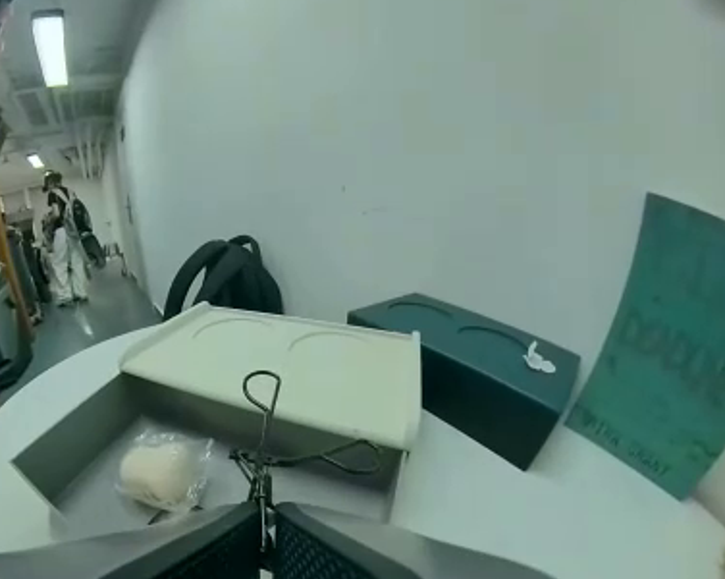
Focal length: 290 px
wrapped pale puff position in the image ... 161,471
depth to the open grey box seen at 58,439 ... 4.5 inches.
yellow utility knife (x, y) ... No yellow utility knife in this image.
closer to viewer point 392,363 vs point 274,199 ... Point 392,363.
